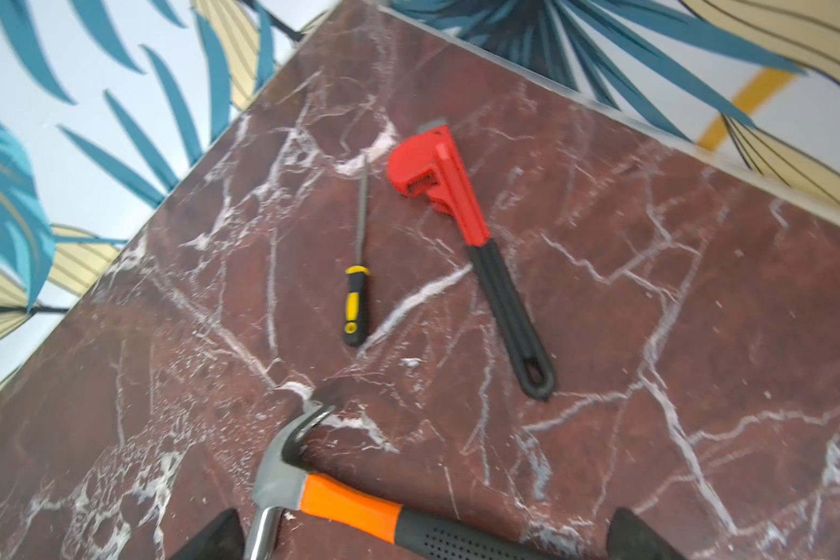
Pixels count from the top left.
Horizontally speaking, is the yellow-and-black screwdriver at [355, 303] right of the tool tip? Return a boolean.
False

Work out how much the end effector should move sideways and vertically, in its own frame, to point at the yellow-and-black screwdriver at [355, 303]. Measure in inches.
Shift 2.1 inches left and 1.1 inches down.

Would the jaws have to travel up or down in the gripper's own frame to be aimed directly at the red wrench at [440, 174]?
The gripper should go up.

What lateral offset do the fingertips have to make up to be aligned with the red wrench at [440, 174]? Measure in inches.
0.5 inches right.

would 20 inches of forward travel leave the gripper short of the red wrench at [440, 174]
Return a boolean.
False

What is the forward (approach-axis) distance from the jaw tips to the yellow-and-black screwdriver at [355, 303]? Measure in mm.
Looks like 194 millimeters.

